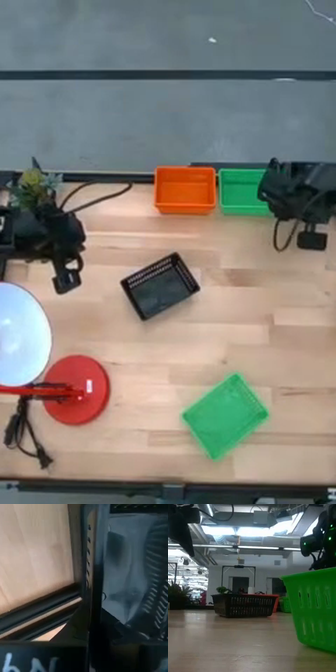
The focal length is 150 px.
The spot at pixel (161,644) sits 3.6 cm from the camera.
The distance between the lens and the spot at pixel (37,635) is 23.9 cm.
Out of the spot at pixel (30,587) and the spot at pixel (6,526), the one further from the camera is the spot at pixel (30,587).
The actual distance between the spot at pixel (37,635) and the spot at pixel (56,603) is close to 6.1 cm.
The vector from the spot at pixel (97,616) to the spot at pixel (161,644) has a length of 4.2 cm.
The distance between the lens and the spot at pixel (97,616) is 7.7 cm.
